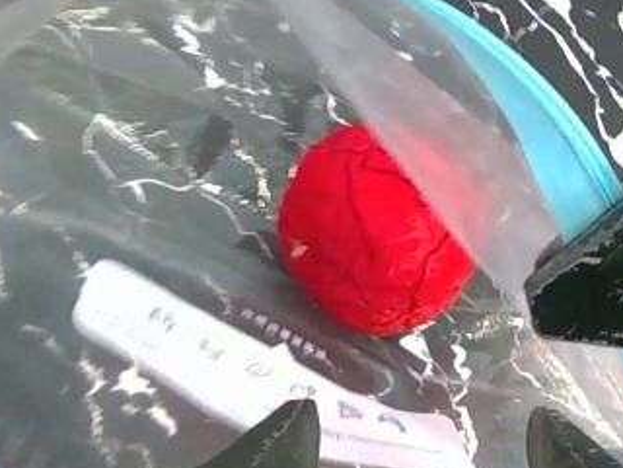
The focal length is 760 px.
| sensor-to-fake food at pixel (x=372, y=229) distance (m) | 0.24 |
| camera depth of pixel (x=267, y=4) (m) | 0.31 |
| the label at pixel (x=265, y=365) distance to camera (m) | 0.26 |
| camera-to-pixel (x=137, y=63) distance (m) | 0.30 |
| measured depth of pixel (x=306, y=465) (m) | 0.15 |
